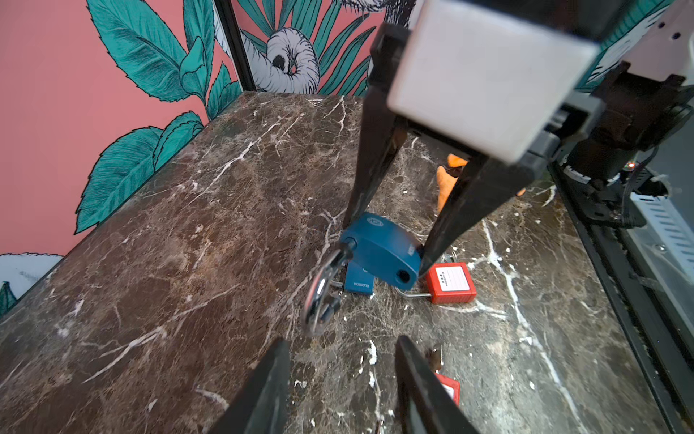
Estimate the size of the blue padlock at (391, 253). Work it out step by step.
Physical size ≈ 4.2 cm
Endpoints: (347, 228), (419, 269)
Size in pixels = √((419 - 347)² + (269 - 228)²) = 83 px
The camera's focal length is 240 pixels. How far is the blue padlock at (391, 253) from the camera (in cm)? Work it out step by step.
Depth = focal length × physical size / size in pixels = 240 × 4.2 / 83 = 12.1 cm
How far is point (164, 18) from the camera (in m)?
0.50
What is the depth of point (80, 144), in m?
0.40
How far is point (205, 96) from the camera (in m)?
0.63
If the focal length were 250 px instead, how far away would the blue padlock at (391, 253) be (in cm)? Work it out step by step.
Depth = focal length × physical size / size in pixels = 250 × 4.2 / 83 = 12.7 cm
